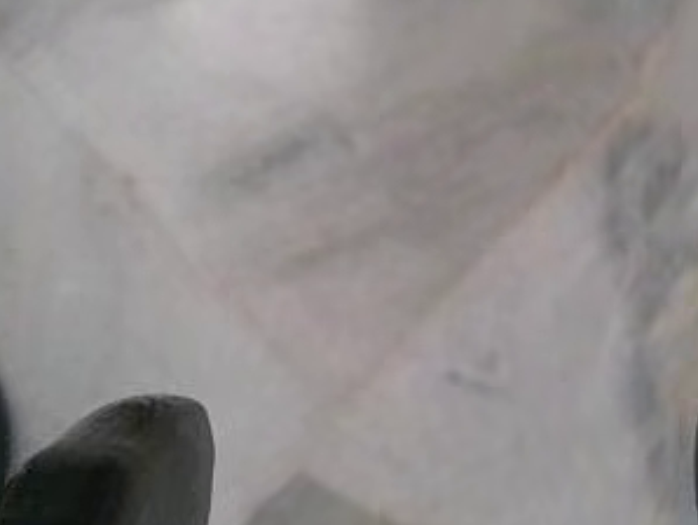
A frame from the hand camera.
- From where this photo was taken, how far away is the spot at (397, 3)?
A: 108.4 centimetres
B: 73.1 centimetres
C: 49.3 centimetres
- B
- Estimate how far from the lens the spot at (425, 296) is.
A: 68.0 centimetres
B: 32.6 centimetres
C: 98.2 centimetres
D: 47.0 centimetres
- A
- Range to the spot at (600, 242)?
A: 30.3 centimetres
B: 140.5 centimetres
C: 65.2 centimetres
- C
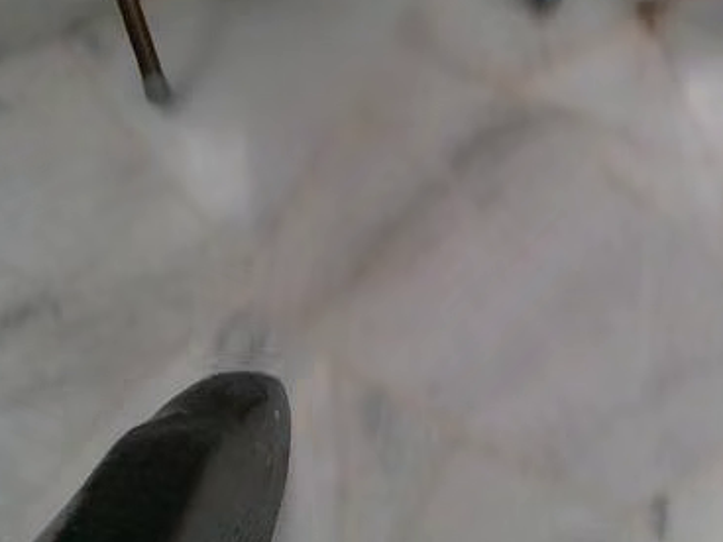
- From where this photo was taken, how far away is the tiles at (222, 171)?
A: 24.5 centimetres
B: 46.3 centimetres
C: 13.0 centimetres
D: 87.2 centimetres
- D
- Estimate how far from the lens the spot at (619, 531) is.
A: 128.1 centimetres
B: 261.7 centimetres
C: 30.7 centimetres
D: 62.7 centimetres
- D
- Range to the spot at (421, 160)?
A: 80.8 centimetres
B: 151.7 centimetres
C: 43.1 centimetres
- A
